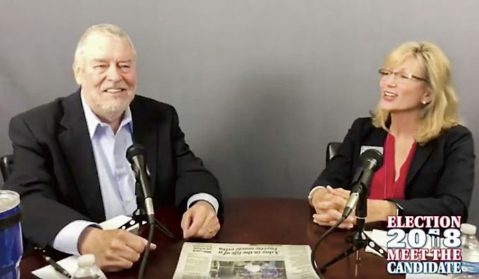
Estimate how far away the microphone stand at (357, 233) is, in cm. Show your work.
Edge pixels: (361, 184), (385, 258)
Physical span parallel to the image plane ≈ 19.8 cm
Apparent span = √((385 − 361)² + (258 − 184)²) = 78 px
Focal length ≈ 560 px
Depth = focal length × physical span ÷ apparent span = 560 × 19.8 ÷ 78 = 142.2 cm
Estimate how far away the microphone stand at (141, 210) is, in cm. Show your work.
Edge pixels: (125, 222), (174, 240)
Physical span parallel to the image plane ≈ 15.6 cm
Apparent span = √((174 − 125)² + (240 − 222)²) = 52 px
Depth = focal length × physical span ÷ apparent span = 560 × 15.6 ÷ 52 = 168.0 cm
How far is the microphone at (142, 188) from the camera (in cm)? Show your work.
Edge pixels: (137, 144), (150, 223)
Physical span parallel to the image plane ≈ 19.9 cm
Apparent span = √((150 − 137)² + (223 − 144)²) = 80 px
Depth = focal length × physical span ÷ apparent span = 560 × 19.9 ÷ 80 = 139.3 cm
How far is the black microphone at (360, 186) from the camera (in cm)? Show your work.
Edge pixels: (367, 149), (347, 216)
Physical span parallel to the image plane ≈ 16.9 cm
Apparent span = √((367 − 347)² + (216 − 149)²) = 70 px
Depth = focal length × physical span ÷ apparent span = 560 × 16.9 ÷ 70 = 135.2 cm
